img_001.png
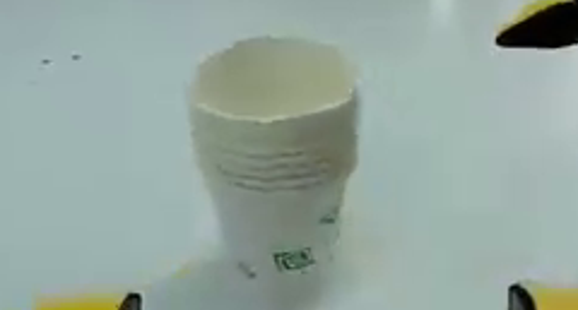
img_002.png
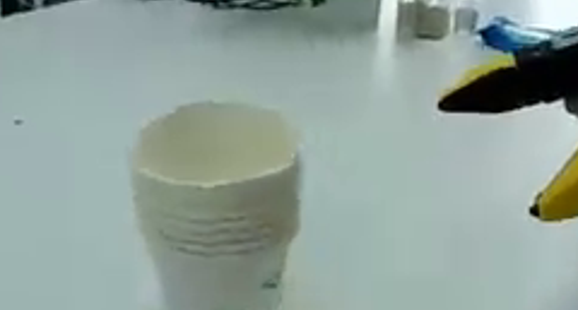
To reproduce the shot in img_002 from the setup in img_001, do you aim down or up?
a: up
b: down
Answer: a
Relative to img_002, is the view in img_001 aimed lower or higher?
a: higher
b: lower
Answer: b
